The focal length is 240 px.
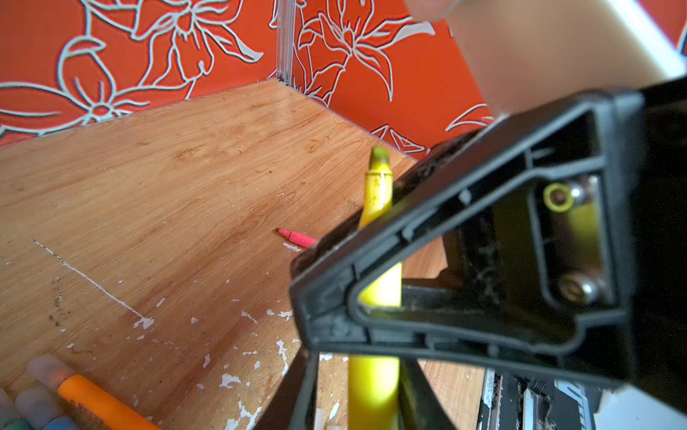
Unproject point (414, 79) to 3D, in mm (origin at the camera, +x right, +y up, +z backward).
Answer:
(159, 289, -585)

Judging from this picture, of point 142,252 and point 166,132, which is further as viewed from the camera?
point 166,132

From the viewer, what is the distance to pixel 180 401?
222mm

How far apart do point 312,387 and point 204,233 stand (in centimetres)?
32.8

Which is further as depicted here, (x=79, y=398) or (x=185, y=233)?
(x=185, y=233)

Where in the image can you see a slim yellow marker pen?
[378,194]

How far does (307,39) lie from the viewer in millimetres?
680

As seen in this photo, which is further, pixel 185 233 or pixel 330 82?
pixel 330 82

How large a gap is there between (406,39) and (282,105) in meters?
0.330

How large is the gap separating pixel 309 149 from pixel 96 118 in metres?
0.393

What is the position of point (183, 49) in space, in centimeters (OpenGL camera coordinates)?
(-35.3, 31.1, -51.1)

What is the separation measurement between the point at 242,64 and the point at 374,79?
353 mm

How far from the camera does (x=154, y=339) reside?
0.246 meters

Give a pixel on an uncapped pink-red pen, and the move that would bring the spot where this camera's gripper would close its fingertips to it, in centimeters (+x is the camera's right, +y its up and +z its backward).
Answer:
[297,237], offset (-7.5, 0.9, -26.0)

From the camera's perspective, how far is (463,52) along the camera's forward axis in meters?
0.089

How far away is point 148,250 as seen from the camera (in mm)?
302

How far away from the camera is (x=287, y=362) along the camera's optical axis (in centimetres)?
26.1

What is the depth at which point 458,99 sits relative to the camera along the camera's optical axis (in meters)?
0.557

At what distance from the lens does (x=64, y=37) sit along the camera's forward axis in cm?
37.2
